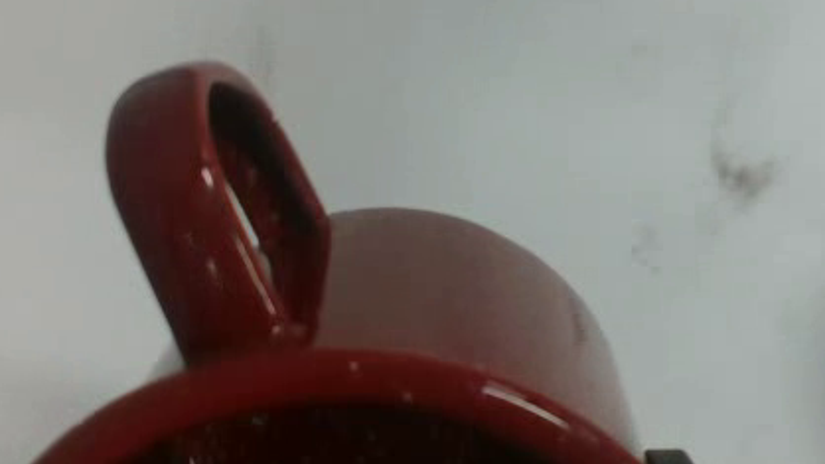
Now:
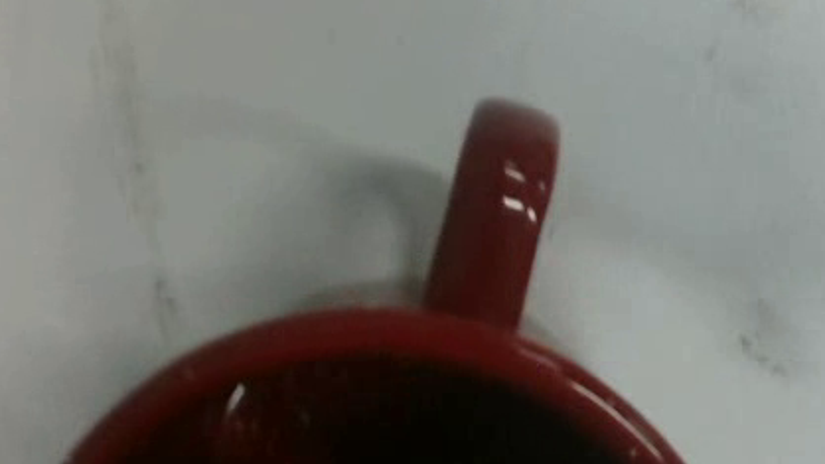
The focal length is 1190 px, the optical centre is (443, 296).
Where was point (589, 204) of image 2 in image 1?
[541, 162]
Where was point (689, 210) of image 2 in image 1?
[603, 168]
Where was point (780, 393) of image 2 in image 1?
[658, 287]
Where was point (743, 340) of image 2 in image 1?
[635, 252]
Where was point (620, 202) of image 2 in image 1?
[561, 161]
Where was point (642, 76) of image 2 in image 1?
[576, 86]
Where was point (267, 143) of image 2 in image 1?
[347, 116]
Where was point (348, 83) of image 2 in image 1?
[398, 83]
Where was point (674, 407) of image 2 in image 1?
[590, 293]
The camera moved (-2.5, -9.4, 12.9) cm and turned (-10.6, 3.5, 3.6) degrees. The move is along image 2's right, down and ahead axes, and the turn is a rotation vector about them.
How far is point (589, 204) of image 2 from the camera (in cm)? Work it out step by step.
Match in image 1: (541, 162)
Lens distortion: small
Without the rotation = (541, 162) rotated by (10.6, -3.5, -3.6) degrees = (454, -71)
Disparity in y = -71 - 204 = -275 px
Pixels from centre = -71 - 296 = -367 px
Depth = (focal length × move down - pixels from centre × move ahead) / disparity = (1190 × (-9.4) - (-367) × 12.9) / (-275) = (-11186 - (-4734.3)) / (-275) = -6451.7 / (-275) = 23.5 cm
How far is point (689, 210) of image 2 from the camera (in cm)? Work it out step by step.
Match in image 1: (603, 168)
Lens distortion: small
Without the rotation = (603, 168) rotated by (10.6, -3.5, -3.6) degrees = (518, -68)
Disparity in y = -68 - 210 = -278 px
Pixels from centre = -68 - 296 = -364 px
Depth = (focal length × move down - pixels from centre × move ahead) / disparity = (1190 × (-9.4) - (-364) × 12.9) / (-278) = (-11186 - (-4695.6)) / (-278) = -6490.4 / (-278) = 23.3 cm
